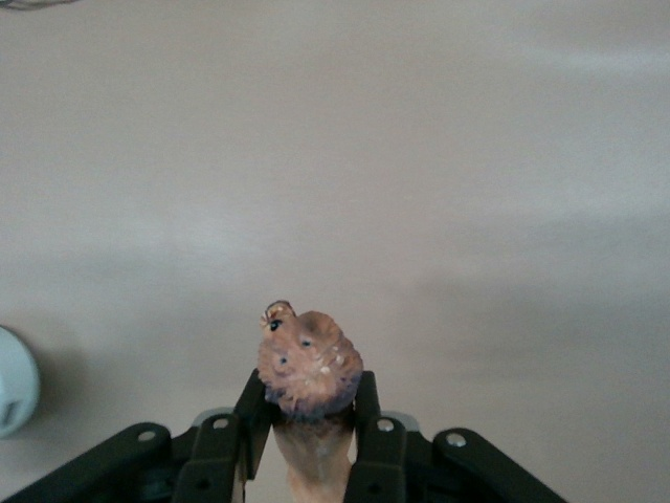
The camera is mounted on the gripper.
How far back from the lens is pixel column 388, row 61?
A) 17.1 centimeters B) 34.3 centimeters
B
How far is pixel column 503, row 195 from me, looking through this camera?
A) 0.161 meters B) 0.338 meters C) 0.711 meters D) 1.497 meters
B
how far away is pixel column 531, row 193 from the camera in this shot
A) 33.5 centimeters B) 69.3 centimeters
A
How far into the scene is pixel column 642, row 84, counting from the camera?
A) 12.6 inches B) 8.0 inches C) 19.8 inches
A
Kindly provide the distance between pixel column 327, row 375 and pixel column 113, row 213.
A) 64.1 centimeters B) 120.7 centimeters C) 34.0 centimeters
C
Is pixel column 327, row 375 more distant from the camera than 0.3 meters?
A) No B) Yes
A
